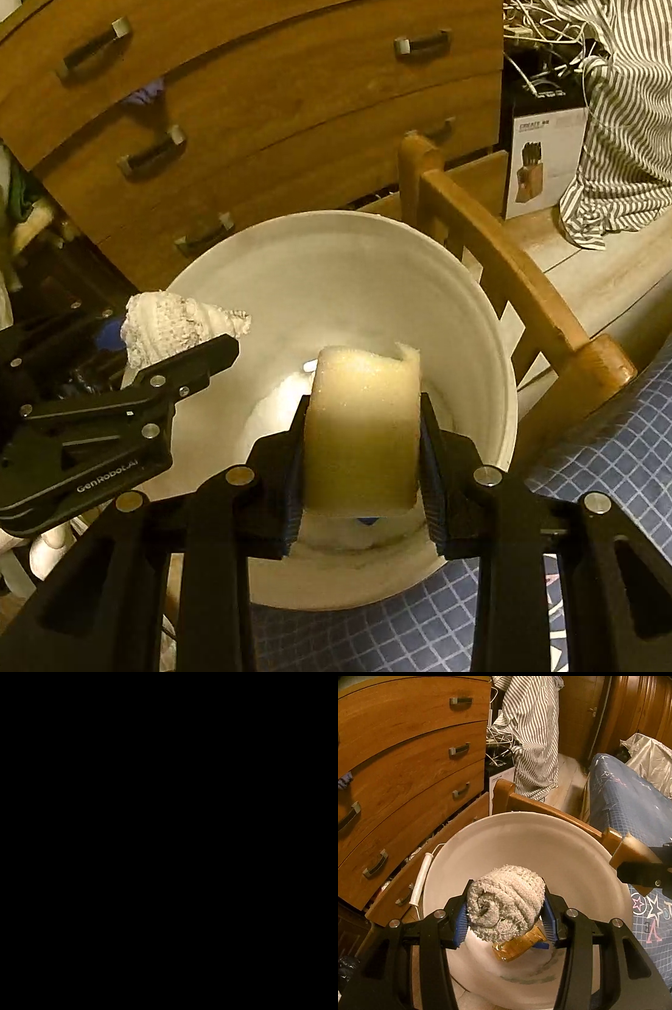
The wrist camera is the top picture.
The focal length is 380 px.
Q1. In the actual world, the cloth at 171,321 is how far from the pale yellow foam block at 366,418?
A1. 11.1 cm

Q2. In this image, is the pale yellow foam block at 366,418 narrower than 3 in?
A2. yes

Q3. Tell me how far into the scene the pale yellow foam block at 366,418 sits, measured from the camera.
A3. 9.9 cm

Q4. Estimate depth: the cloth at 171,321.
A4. 15.8 cm

